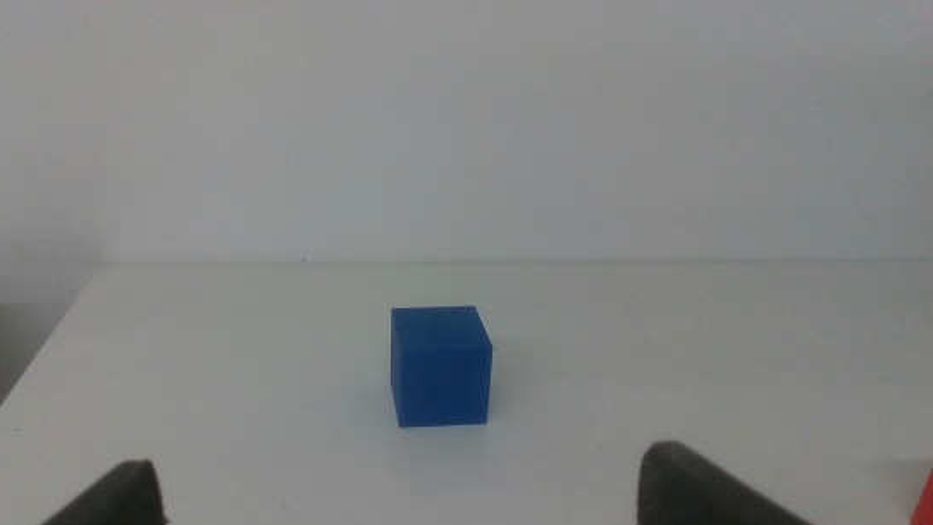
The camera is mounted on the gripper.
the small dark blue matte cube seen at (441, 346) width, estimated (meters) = 0.054
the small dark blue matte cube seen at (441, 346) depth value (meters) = 0.411
